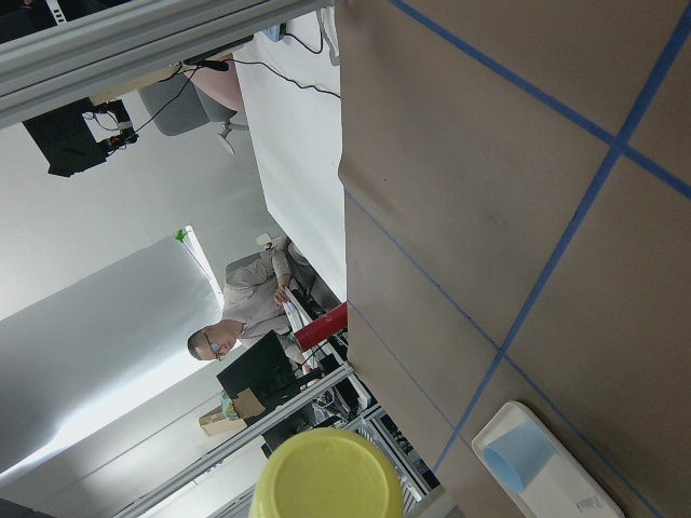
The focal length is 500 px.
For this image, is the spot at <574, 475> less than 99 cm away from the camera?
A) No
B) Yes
B)
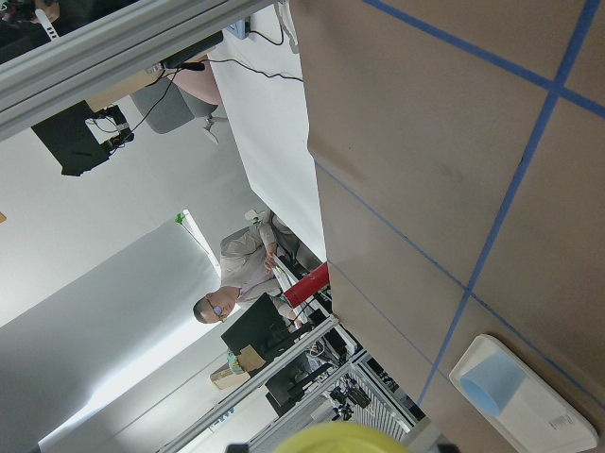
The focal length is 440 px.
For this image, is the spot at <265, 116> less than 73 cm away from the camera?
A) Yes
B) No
B)
